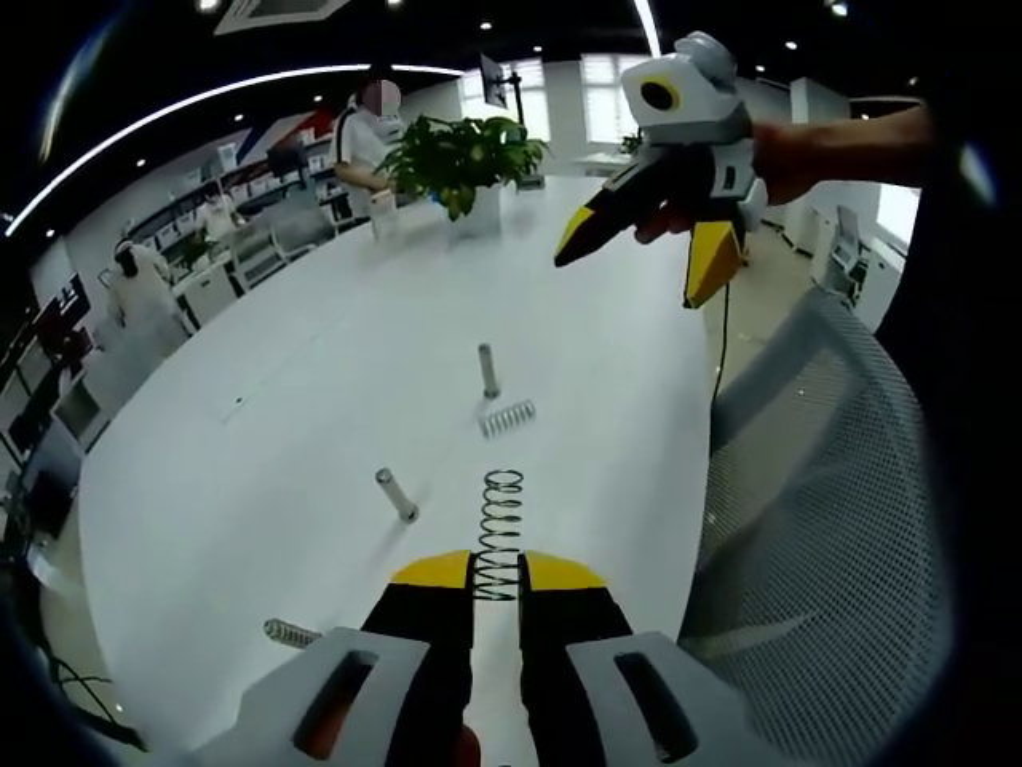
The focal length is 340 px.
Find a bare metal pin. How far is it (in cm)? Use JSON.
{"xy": [406, 510], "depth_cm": 24.2}
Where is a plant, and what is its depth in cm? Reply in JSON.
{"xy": [444, 158], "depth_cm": 59.1}
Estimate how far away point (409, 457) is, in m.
0.296
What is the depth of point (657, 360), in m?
0.359
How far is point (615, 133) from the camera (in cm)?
381.1
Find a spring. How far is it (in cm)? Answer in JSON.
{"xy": [516, 414], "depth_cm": 31.8}
